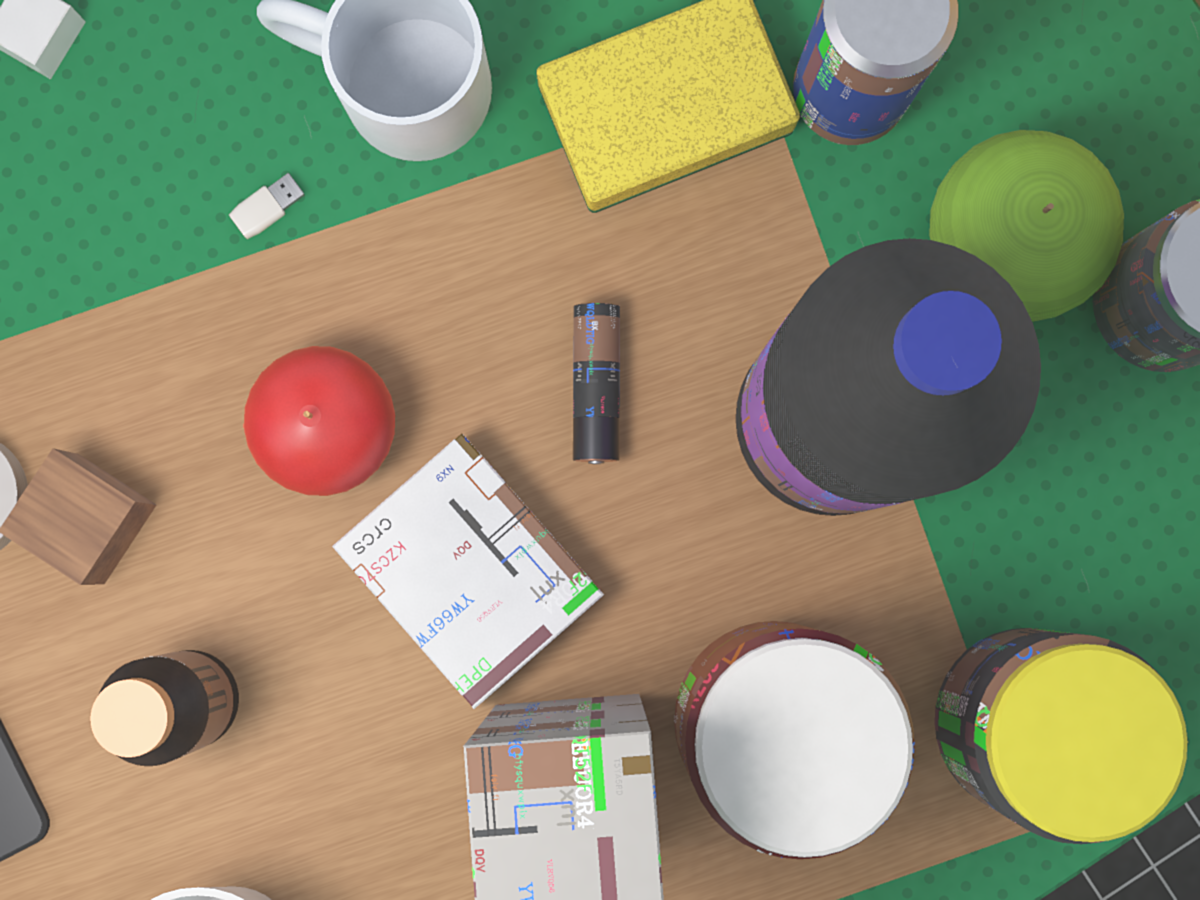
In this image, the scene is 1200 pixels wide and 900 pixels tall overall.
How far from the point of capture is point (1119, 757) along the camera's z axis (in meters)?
0.783

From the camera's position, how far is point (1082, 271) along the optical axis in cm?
85.1

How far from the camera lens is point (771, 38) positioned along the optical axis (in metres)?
0.925

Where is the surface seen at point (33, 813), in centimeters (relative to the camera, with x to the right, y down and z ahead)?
(-25.2, 16.1, 89.5)

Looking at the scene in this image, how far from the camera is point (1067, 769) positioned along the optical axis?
30.83 inches

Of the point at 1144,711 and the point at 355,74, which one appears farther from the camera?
the point at 355,74

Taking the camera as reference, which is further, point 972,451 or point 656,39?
point 656,39

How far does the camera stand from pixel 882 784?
762 mm

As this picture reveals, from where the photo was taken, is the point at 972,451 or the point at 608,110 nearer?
the point at 972,451

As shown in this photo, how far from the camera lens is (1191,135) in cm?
92.2

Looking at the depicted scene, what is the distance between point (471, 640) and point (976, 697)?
0.717ft

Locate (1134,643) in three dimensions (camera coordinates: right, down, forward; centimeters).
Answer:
(24.1, 8.7, 90.8)

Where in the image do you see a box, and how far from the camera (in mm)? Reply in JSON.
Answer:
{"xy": [468, 570], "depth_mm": 881}

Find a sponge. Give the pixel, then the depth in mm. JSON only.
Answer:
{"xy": [667, 100], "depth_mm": 891}

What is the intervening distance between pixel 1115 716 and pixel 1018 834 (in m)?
0.137

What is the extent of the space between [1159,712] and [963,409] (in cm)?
21.4

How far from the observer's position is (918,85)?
2.711 feet

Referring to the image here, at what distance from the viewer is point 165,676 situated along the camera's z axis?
814 mm

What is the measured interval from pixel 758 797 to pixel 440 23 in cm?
38.7
